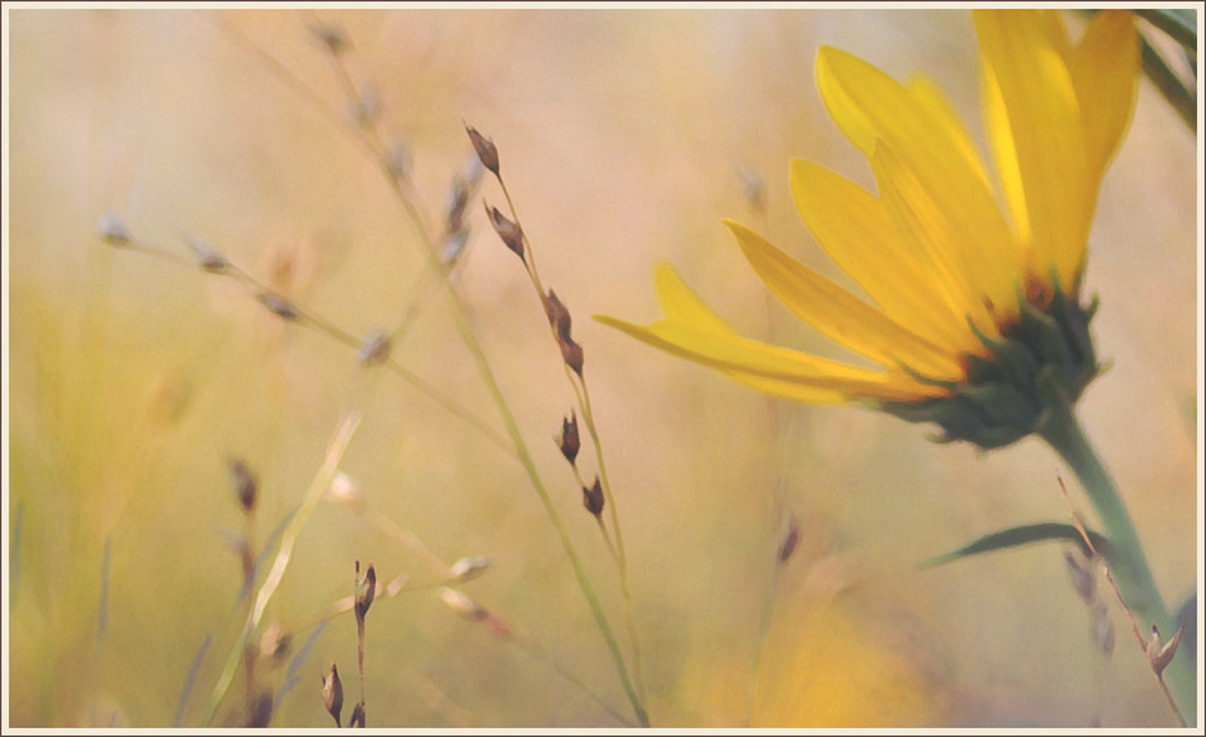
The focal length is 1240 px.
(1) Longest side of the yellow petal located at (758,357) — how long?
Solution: 3.3 cm
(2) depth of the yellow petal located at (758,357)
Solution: 11.6 cm
